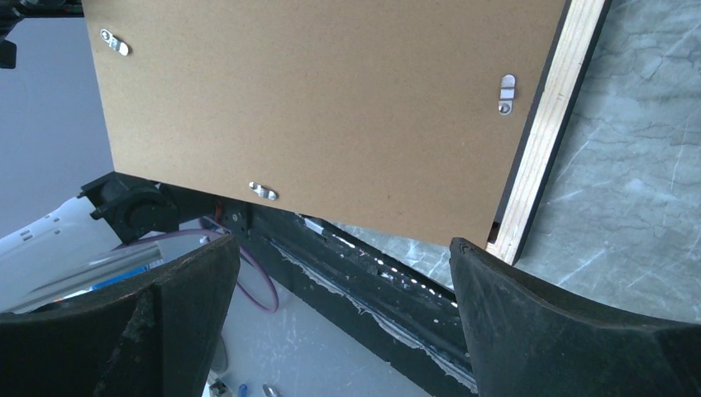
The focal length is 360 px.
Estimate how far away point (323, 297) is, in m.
0.425
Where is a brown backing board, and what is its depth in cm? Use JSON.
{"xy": [320, 98], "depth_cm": 23.9}
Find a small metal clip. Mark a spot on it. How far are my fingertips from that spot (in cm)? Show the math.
Where the fingertips would meet: at (343, 242), depth ≈ 14.9 cm
Small metal clip: at (507, 94), depth ≈ 21.3 cm
Ahead = object depth - fingertip depth = 21.3 - 14.9 = 6.4 cm
Right of the fingertips ≈ 9.5 cm
Down from the fingertips ≈ -8.0 cm
Distance = sqrt(ahead^2 + right^2 + down^2) = sqrt(6.4^2 + 9.5^2 + (-8.0)^2) = 14.0 cm
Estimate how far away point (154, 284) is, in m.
0.088
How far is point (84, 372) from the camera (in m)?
0.064
